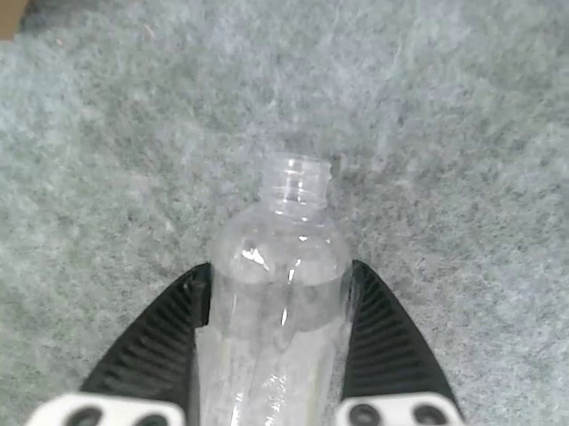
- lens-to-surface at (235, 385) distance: 14.4 centimetres
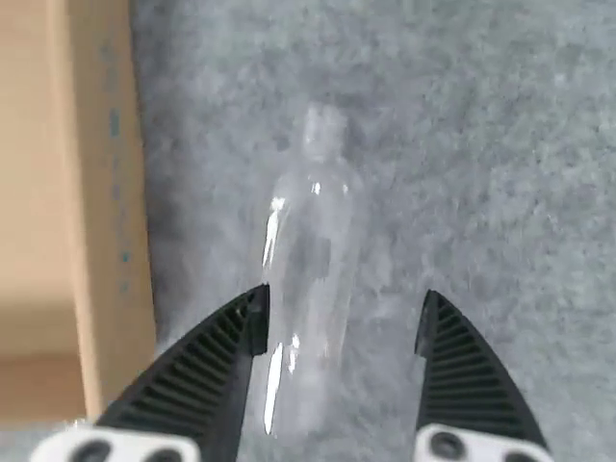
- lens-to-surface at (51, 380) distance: 17.1 centimetres
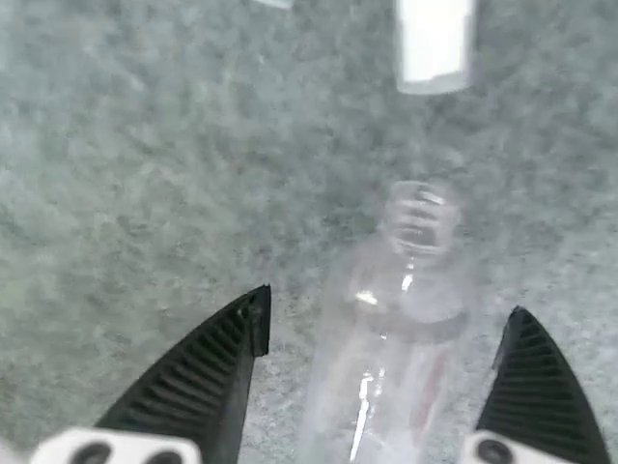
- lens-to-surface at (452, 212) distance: 13.7 centimetres
